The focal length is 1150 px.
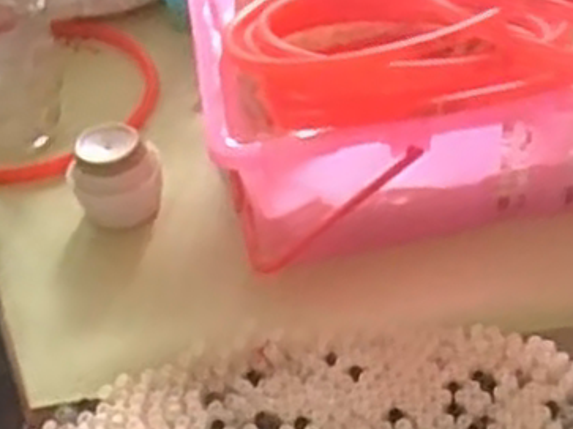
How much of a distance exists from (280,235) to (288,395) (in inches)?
4.01

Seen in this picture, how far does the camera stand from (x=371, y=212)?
24.93 inches

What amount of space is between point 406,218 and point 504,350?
4.00 inches

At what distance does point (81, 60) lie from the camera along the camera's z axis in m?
0.853

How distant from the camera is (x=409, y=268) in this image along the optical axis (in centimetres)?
66.9

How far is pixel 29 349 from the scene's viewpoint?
0.628 meters

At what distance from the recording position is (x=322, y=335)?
601mm

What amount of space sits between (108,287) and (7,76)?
0.510 ft

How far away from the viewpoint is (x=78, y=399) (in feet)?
1.959

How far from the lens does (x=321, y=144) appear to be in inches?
23.26

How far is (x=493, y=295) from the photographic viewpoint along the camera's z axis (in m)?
0.655

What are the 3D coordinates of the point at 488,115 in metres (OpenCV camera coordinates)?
(0.106, -0.052, 0.599)

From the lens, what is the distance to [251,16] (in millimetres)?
676

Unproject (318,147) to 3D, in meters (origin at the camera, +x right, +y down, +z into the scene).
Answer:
(0.016, -0.034, 0.592)

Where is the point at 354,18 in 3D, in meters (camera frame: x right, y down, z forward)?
(0.043, -0.125, 0.733)

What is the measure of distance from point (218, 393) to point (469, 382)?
12.4 centimetres
